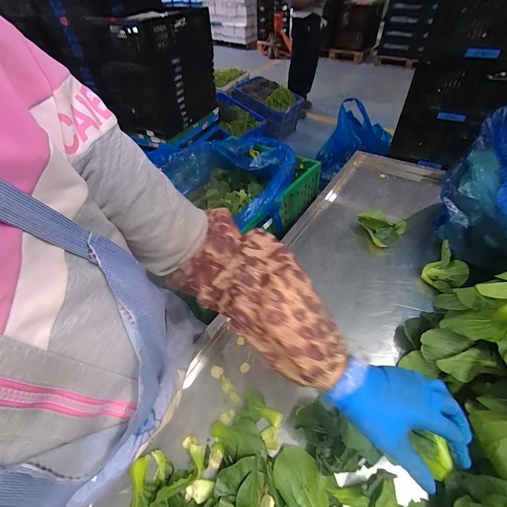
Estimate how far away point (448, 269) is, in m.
0.487
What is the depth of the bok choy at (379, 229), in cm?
59.0
